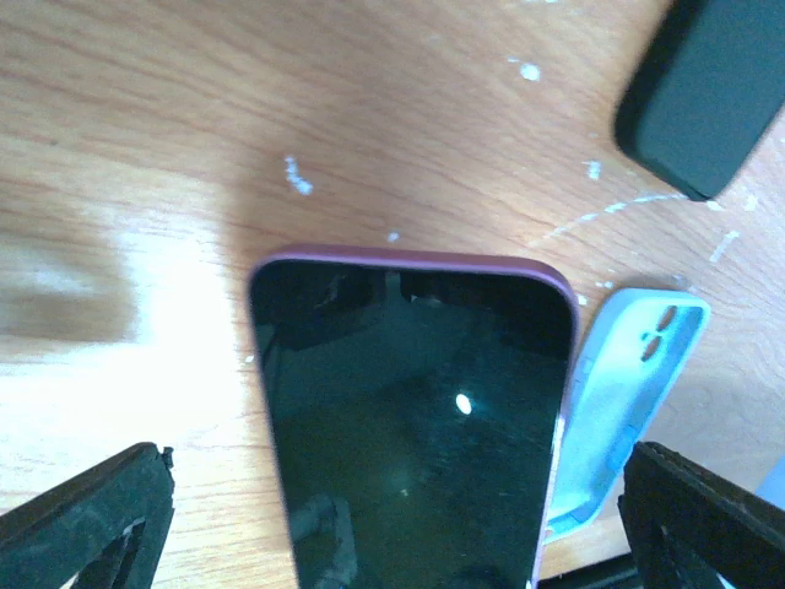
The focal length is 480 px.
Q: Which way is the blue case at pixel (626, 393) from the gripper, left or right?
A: Right.
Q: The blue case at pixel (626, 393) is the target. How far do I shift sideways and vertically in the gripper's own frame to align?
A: 12.5 cm to the right, 8.3 cm down.
